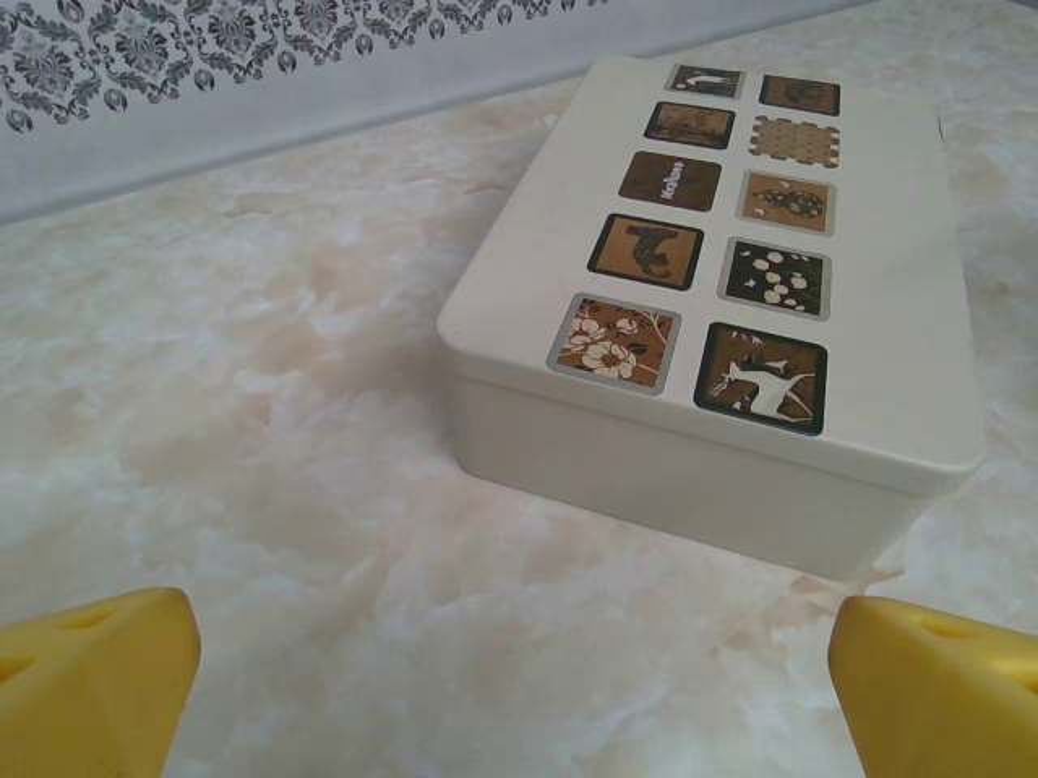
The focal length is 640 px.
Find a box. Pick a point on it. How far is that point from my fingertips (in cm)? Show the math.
Where the fingertips would meet: pixel (513, 627), depth ≈ 9.4 cm
Box: pixel (704, 324), depth ≈ 22.1 cm
Ahead = object depth − fingertip depth = 22.1 − 9.4 = 12.7 cm
Right of the fingertips ≈ 6.7 cm
Down from the fingertips ≈ -5.8 cm
Distance = √(ahead² + right² + down²) = √(12.7² + 6.7² + (-5.8)²) = 15.5 cm
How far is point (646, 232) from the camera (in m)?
0.254
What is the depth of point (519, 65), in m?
0.547
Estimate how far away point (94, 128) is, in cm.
43.8
